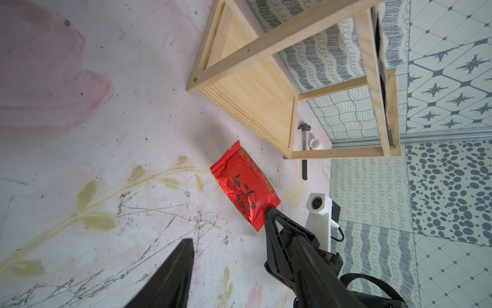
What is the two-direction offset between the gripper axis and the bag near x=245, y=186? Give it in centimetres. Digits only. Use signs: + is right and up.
0.4, -5.1

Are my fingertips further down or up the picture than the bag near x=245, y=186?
down

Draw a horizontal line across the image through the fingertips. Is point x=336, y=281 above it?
no

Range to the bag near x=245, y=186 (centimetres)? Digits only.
22.2

